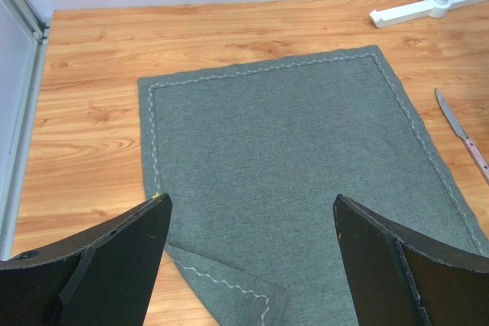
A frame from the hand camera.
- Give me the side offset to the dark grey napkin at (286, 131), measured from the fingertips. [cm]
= 5.5 to the right
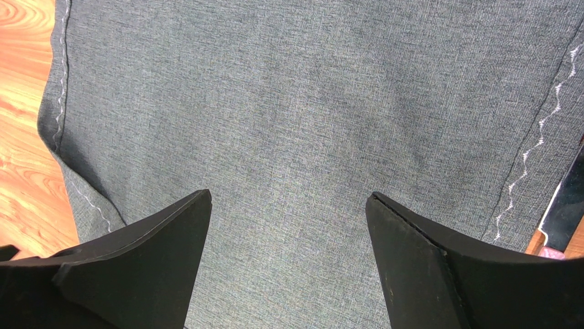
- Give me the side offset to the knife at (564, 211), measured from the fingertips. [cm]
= 17.2 to the right
